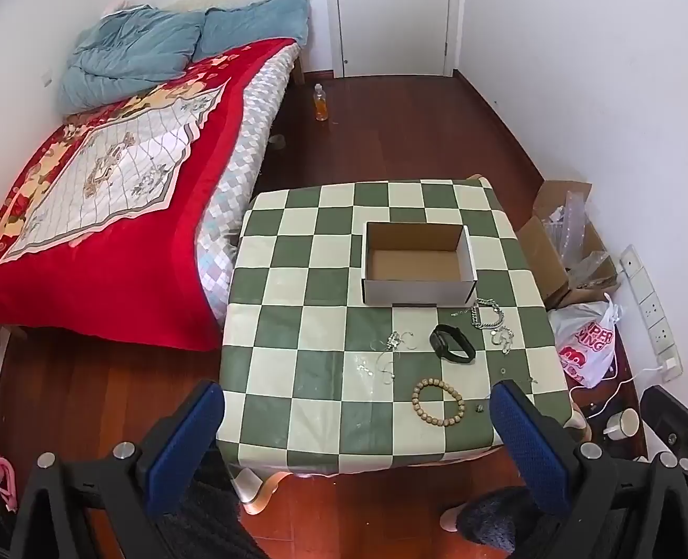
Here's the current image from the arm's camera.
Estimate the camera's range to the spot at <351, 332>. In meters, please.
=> I'd estimate 0.504 m.
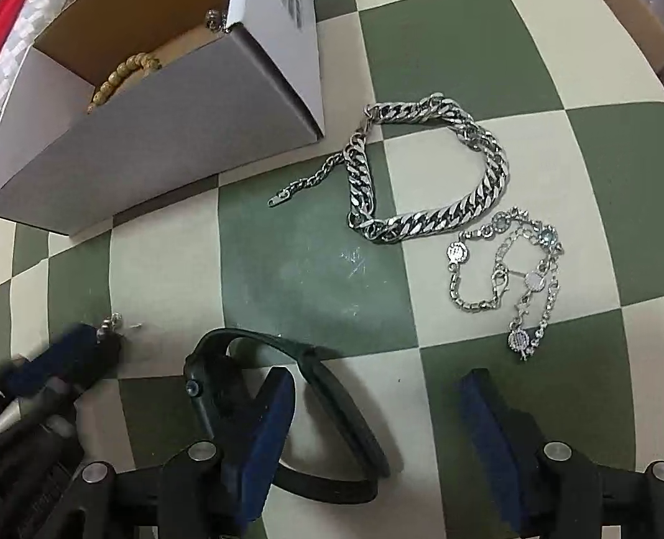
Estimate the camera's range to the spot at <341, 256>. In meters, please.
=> I'd estimate 0.139 m.
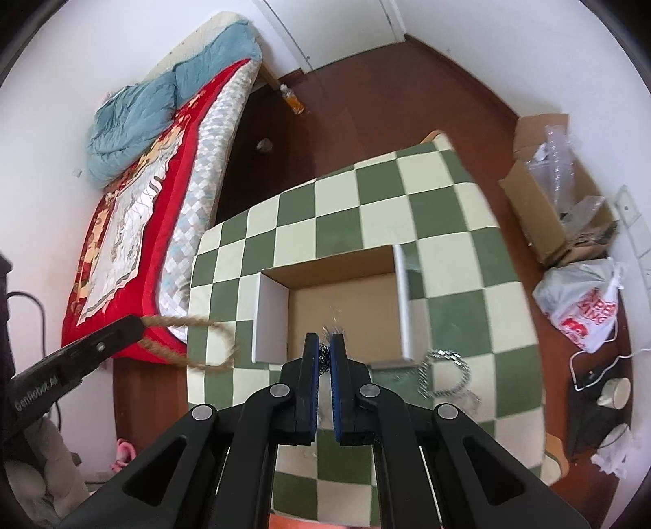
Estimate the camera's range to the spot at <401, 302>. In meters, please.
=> I'd estimate 0.227 m.
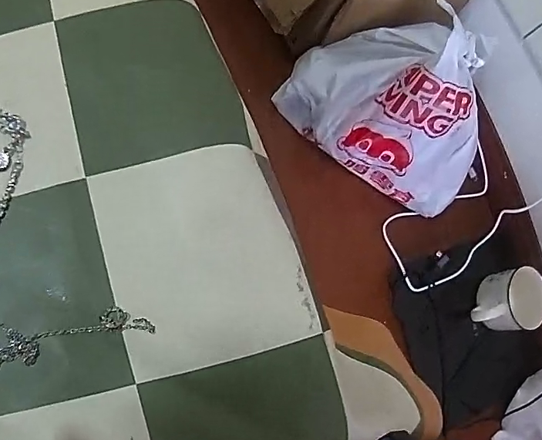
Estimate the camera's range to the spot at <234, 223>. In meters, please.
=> I'd estimate 0.177 m.
